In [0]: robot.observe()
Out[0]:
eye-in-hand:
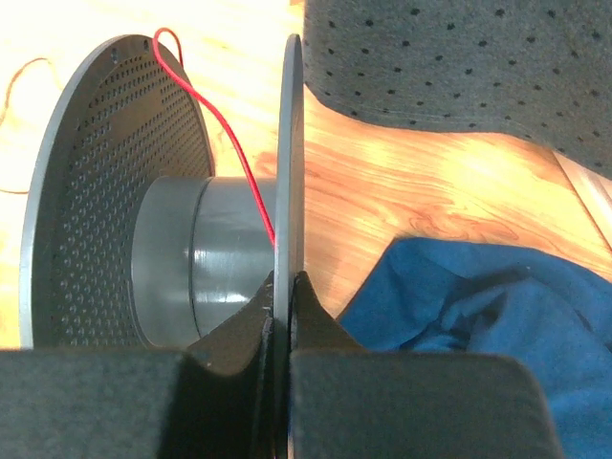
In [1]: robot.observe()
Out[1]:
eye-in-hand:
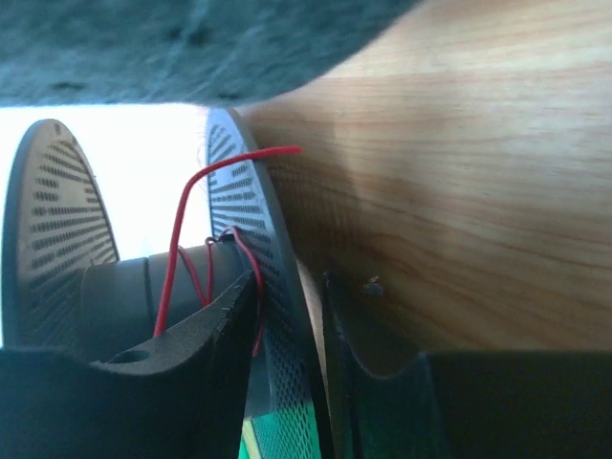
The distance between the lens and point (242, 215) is 6.5 inches.
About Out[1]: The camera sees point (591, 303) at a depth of 2.7 inches.
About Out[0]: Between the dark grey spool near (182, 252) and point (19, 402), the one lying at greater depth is the dark grey spool near (182, 252).
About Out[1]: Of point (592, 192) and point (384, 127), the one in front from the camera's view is point (592, 192).
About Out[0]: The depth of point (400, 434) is 1.2 inches.
